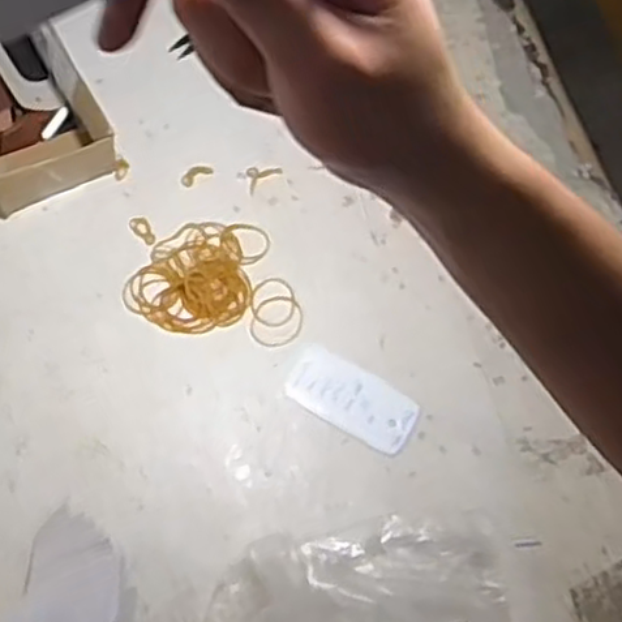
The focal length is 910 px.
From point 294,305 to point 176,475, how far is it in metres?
0.178

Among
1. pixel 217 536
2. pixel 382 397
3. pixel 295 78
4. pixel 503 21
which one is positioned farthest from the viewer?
pixel 503 21

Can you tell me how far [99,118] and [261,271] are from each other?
0.197 metres

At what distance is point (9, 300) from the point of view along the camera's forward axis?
0.741 m

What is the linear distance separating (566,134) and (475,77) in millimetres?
109

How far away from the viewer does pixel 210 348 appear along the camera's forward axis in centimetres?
75.1

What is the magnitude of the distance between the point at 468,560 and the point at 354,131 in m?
0.488

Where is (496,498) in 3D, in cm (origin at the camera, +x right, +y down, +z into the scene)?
(13.8, 14.4, 73.7)

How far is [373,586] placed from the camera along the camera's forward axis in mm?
675

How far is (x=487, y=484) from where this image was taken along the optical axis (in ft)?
2.421

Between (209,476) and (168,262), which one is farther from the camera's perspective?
(168,262)

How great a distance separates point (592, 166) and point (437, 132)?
2.068ft

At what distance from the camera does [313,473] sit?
2.369 feet

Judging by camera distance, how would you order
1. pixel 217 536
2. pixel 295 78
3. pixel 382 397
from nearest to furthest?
pixel 295 78
pixel 217 536
pixel 382 397

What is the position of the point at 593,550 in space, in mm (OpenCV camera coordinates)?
(208, 180, 735)

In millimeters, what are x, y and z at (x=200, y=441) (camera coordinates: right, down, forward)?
(-89, 103, 715)

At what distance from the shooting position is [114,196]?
2.624ft

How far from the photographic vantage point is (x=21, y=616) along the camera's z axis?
0.622 metres

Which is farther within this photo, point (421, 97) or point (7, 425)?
point (7, 425)

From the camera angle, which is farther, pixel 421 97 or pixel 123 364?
pixel 123 364

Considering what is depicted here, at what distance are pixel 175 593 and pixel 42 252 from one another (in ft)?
1.012

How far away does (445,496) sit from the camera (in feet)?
2.396

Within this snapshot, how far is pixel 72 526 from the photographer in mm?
670
